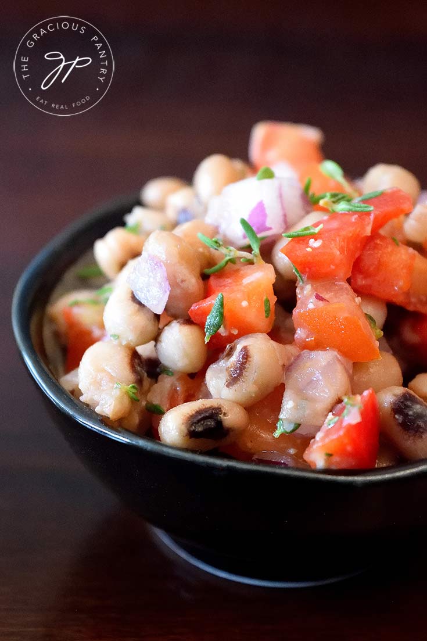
[request] what is distance of the fresh thyme sprig at (233, 250) to the camera
Round it. Spell it out.
[reply] seven inches
